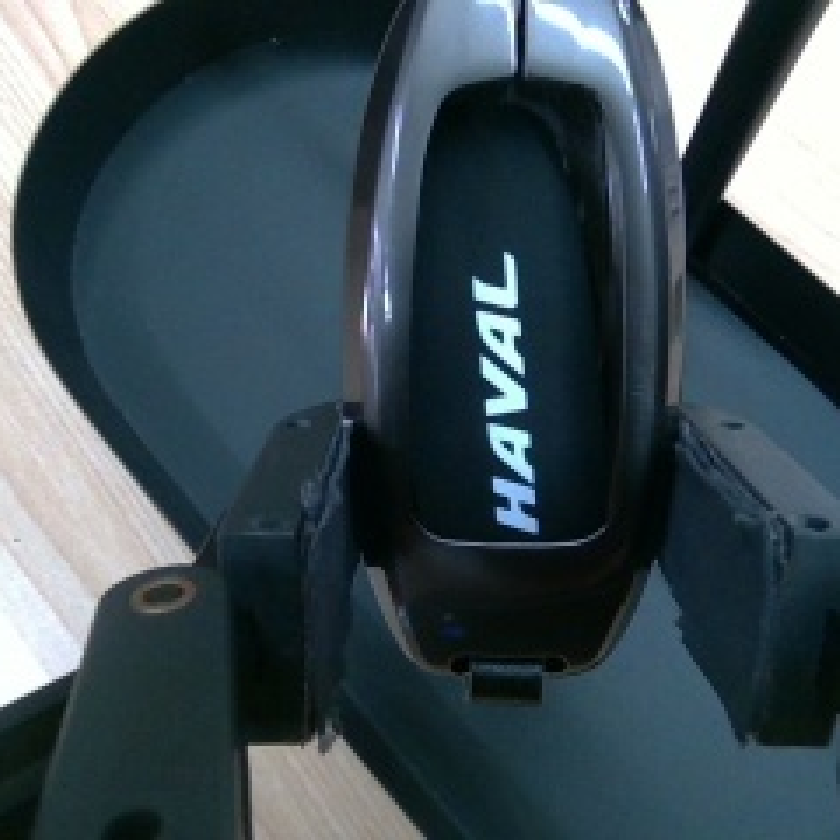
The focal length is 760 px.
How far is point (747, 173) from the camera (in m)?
0.226
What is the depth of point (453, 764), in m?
0.186
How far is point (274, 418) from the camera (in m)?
0.212
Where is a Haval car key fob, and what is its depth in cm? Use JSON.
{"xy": [512, 246], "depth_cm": 8.9}
